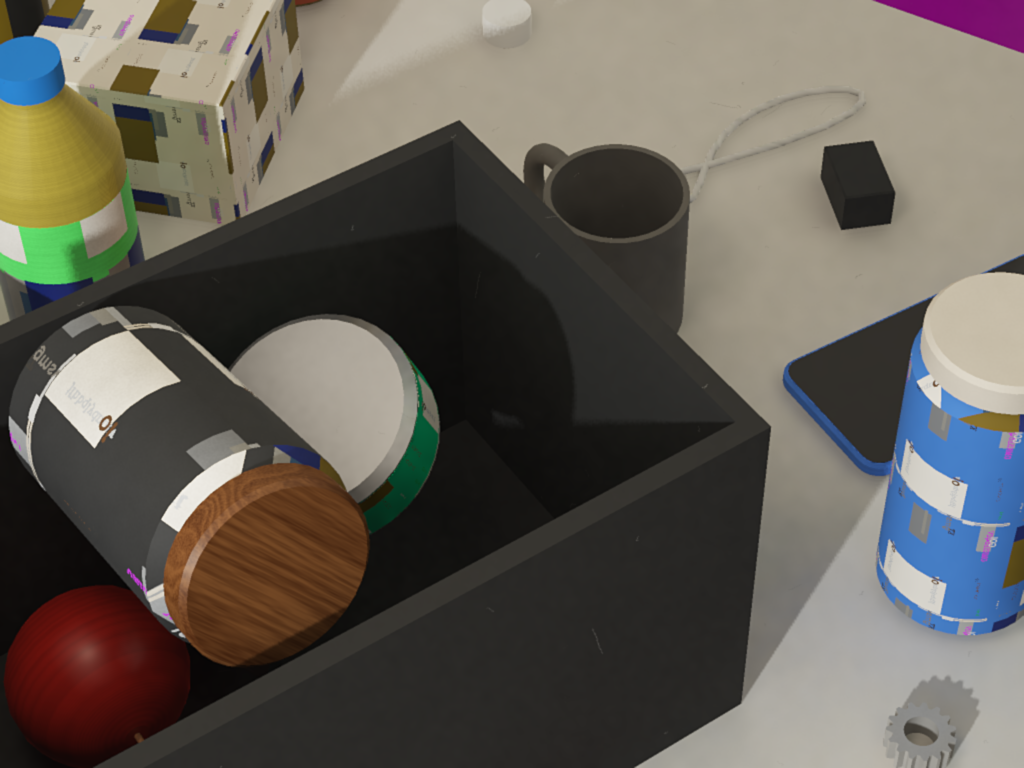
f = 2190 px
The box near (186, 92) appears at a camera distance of 40.7 inches.
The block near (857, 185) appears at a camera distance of 42.0 inches.
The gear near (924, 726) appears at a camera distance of 34.4 inches.
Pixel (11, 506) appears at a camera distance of 33.6 inches.
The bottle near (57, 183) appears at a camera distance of 36.7 inches.
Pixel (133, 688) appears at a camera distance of 32.5 inches.
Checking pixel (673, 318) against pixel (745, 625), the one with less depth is pixel (745, 625).
